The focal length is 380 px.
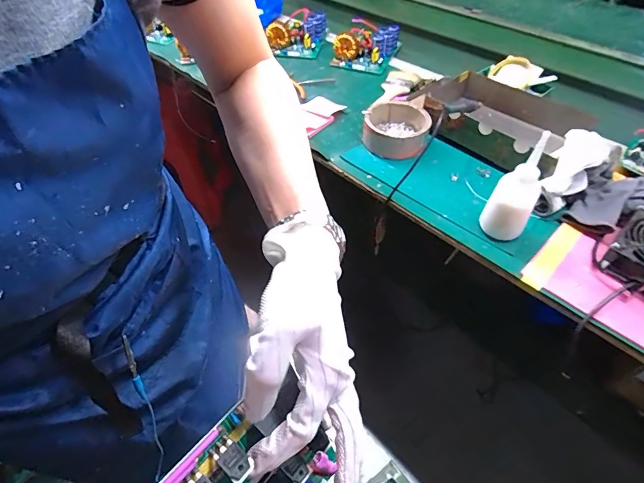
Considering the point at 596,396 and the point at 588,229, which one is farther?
the point at 596,396

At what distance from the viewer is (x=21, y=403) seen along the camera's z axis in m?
0.317

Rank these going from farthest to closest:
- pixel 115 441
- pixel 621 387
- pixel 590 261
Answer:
pixel 621 387
pixel 590 261
pixel 115 441

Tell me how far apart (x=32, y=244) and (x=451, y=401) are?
105.3 centimetres

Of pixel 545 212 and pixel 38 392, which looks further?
pixel 545 212

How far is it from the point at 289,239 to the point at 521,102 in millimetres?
712

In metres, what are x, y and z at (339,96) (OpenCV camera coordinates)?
(0.041, -0.347, 0.902)

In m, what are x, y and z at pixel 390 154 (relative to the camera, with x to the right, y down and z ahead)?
(0.129, -0.164, 0.710)

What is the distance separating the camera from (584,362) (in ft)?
4.126

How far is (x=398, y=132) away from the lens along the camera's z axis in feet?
2.551

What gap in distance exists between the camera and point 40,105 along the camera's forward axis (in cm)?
17.1

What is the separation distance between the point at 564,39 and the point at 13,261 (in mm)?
1416

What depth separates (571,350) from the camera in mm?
1264

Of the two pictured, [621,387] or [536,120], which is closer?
[536,120]

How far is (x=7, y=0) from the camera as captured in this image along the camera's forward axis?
0.512ft

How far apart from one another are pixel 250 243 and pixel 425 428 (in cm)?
73.1

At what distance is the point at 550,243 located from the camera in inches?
23.09

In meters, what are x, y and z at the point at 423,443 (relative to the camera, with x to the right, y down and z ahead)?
(0.287, 0.570, 1.062)

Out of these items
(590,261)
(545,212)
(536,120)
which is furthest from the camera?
(536,120)

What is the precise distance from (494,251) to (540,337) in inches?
36.37

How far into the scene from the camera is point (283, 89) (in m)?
0.343

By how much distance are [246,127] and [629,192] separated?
601 mm

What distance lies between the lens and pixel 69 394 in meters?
0.349
